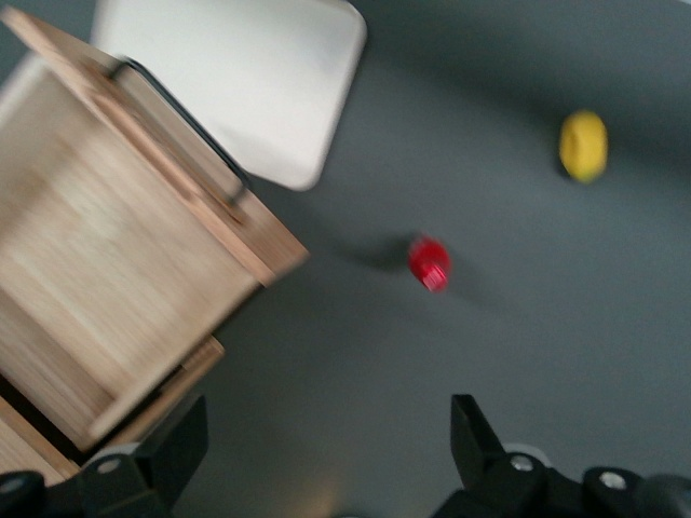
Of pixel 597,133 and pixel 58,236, pixel 597,133 is lower.
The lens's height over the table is 0.630 m.
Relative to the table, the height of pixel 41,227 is 0.234 m.
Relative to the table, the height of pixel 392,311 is 0.000 m.
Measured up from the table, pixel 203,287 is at 0.246 m.
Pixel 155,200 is 0.238 m above the table.
